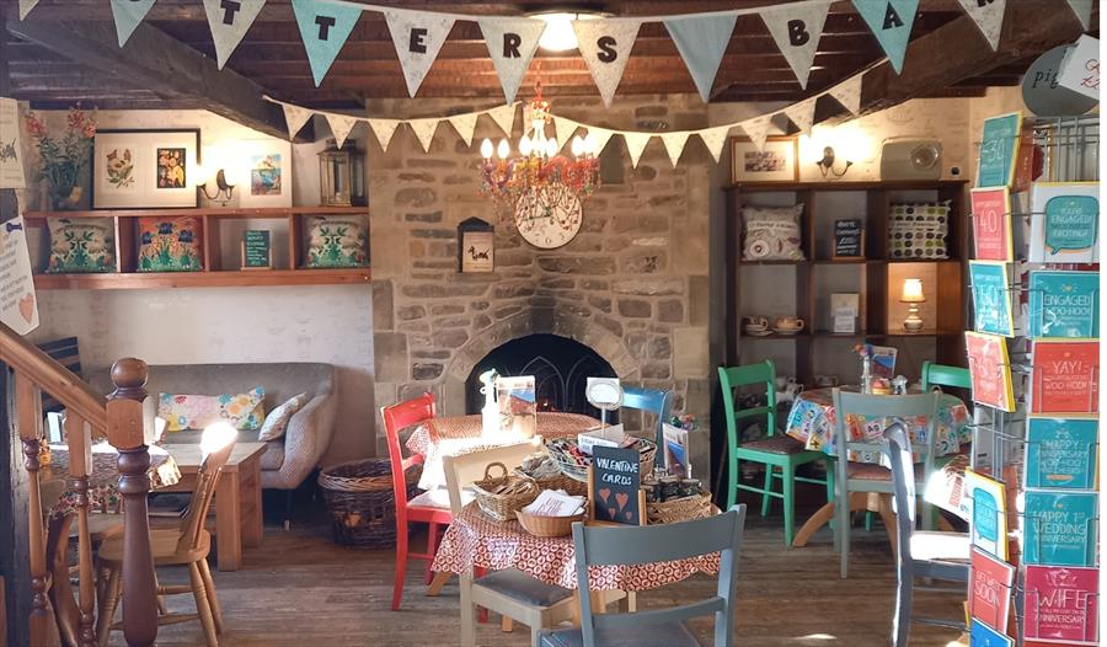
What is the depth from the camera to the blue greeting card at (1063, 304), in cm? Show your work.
Opposite edges: (1027, 302), (1099, 302)
Actual span across the view ≈ 16.8 cm
Span in the image = 1099 - 1027 = 72 px
Focal length ≈ 1060 px
Distance = focal length × actual span / span in the image = 1060 × 16.8 / 72 = 247.3 cm
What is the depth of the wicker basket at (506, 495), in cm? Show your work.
Opposite edges: (486, 465), (534, 500)
Actual span across the view ≈ 18.0 cm
Span in the image = √((534 - 486)² + (500 - 465)²) = 59 px
Distance = focal length × actual span / span in the image = 1060 × 18.0 / 59 = 323.4 cm
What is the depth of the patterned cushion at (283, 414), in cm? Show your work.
Opposite edges: (302, 393), (266, 441)
Actual span across the view ≈ 34.4 cm
Span in the image = √((302 - 266)² + (441 - 393)²) = 60 px
Distance = focal length × actual span / span in the image = 1060 × 34.4 / 60 = 607.7 cm
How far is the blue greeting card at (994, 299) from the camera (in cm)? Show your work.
Opposite edges: (988, 261), (995, 335)
Actual span across the view ≈ 18.4 cm
Span in the image = √((995 - 988)² + (335 - 261)²) = 74 px
Distance = focal length × actual span / span in the image = 1060 × 18.4 / 74 = 263.6 cm
